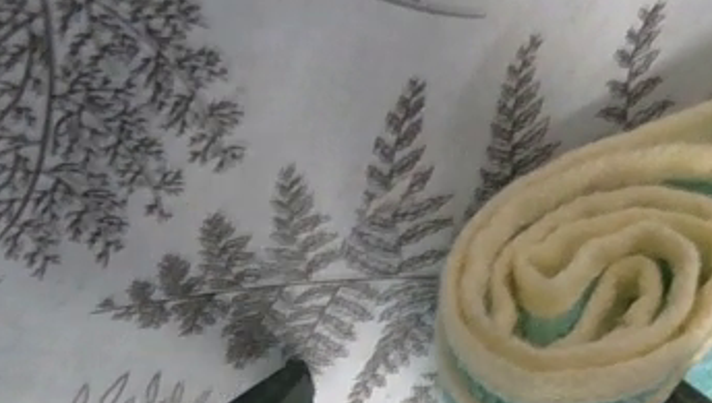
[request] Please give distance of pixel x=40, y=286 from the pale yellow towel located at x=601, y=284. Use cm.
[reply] 7.6cm.
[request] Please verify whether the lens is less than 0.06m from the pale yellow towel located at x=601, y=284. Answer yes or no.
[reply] No.
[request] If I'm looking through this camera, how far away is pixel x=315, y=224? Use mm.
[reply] 132mm.
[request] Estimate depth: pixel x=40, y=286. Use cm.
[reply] 12.4cm.
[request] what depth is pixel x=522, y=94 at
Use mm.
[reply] 129mm.
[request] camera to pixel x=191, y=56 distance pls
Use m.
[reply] 0.112m.
